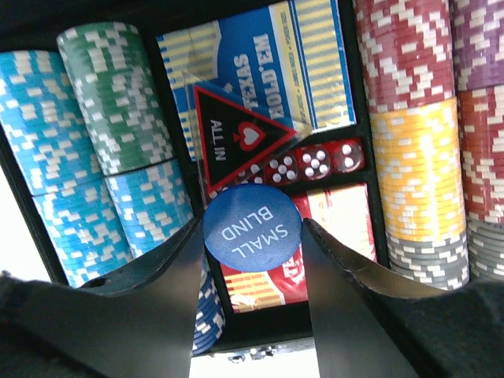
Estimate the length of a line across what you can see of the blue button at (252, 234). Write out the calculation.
Real size ≈ 4.1 cm
Edges: (252, 183), (252, 272)
Apparent size = 272 − 183 = 89 px
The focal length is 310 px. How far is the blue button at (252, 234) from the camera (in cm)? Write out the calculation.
Depth = focal length × real size / apparent size = 310 × 4.1 / 89 = 14.3 cm
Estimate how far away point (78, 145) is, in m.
0.159
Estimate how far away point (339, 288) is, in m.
0.078
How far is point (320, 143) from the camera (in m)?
0.164
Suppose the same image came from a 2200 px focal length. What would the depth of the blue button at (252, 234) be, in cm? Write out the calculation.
Depth = focal length × real size / apparent size = 2200 × 4.1 / 89 = 101.3 cm
